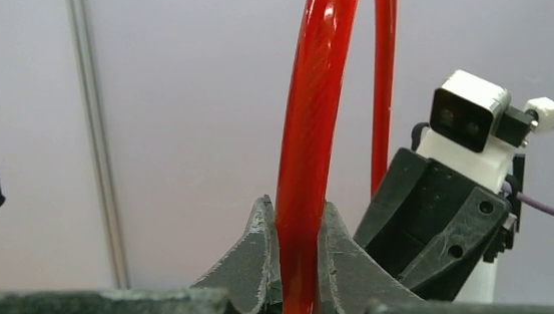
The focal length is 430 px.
Question: What's farther from the viewpoint: pixel (346, 279) or pixel (18, 264)?
1: pixel (346, 279)
2: pixel (18, 264)
Answer: 2

Question: What's farther from the viewpoint: pixel (113, 232) or pixel (306, 188)?
1: pixel (113, 232)
2: pixel (306, 188)
Answer: 1

Question: What's farther from the viewpoint: pixel (175, 43) or pixel (286, 264)?
1: pixel (286, 264)
2: pixel (175, 43)
Answer: 2

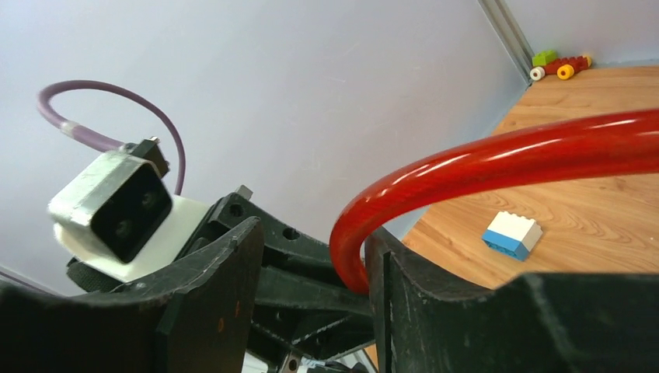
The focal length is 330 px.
Question: What's farther from the viewpoint: pixel (320, 186) or pixel (313, 332)?
1: pixel (320, 186)
2: pixel (313, 332)
Answer: 1

Question: What's farther from the viewpoint: pixel (523, 33) or pixel (338, 312)?
1: pixel (523, 33)
2: pixel (338, 312)
Answer: 1

Question: What's farther from the viewpoint: pixel (606, 100) or pixel (392, 256)?
1: pixel (392, 256)
2: pixel (606, 100)
Answer: 2

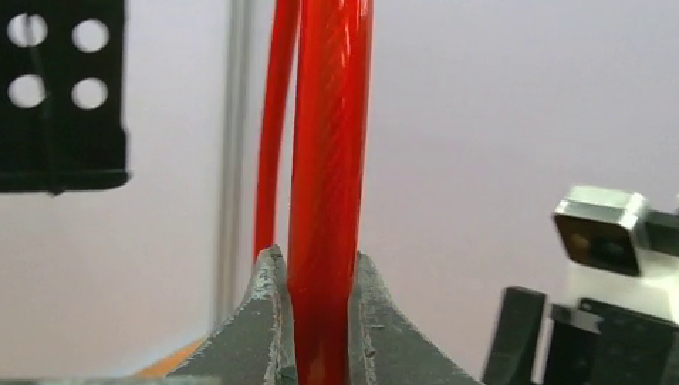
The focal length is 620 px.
Question: What's farther from the viewpoint: pixel (402, 289) or pixel (357, 66)?
1: pixel (402, 289)
2: pixel (357, 66)
Answer: 1

Question: What's farther from the viewpoint: pixel (510, 169) or pixel (321, 370)?
1: pixel (321, 370)
2: pixel (510, 169)
Answer: 2

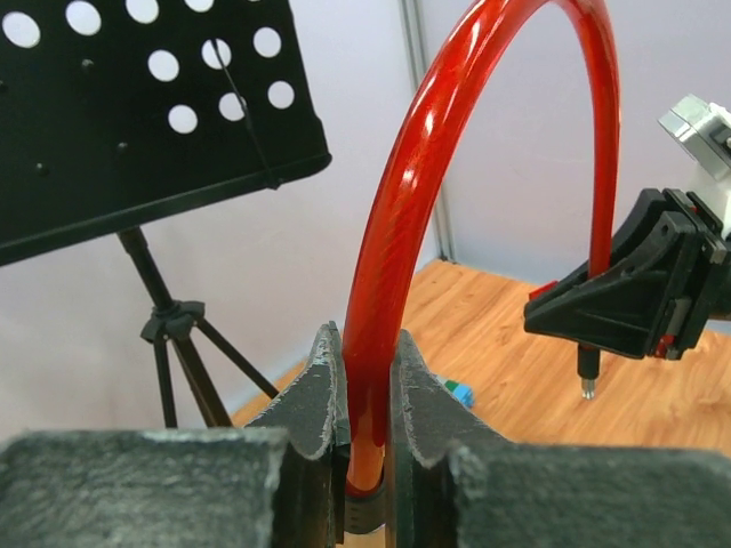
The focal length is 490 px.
Question: What's farther from the viewpoint: pixel (46, 112) or pixel (661, 134)?
1: pixel (46, 112)
2: pixel (661, 134)
Answer: 2

Question: What's farther from the viewpoint: pixel (193, 258) or pixel (119, 64)?
1: pixel (119, 64)
2: pixel (193, 258)
Answer: 2

